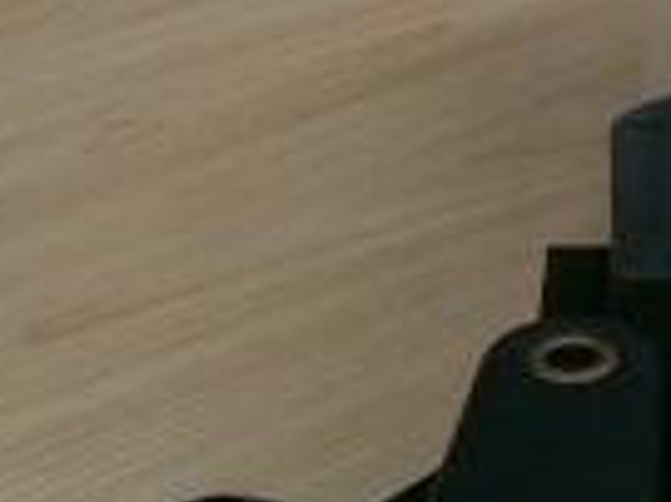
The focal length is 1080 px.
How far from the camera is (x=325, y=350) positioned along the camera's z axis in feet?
0.86

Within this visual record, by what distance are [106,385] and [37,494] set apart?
0.089 feet

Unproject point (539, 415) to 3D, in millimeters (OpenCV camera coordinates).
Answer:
(13, 10, 67)

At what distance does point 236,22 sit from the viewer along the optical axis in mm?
348

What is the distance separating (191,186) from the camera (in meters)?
0.30

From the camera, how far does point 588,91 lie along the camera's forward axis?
0.32 m

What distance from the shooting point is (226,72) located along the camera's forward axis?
0.33m

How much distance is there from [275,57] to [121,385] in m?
0.12

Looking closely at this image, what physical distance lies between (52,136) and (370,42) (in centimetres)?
9.3

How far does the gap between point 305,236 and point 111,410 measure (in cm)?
6.2

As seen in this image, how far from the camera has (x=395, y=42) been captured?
337mm

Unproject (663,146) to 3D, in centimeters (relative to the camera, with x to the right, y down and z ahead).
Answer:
(2.9, -0.9, 9.2)

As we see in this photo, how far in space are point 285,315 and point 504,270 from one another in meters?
0.05

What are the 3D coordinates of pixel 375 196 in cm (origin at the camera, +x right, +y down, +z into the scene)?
(1.1, -1.5, 29.3)

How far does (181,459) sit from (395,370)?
0.05 meters

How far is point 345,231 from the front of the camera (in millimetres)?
285

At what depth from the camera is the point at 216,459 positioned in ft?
0.80

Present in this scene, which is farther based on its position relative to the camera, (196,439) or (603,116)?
(603,116)

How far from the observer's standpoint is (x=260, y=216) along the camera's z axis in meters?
0.29
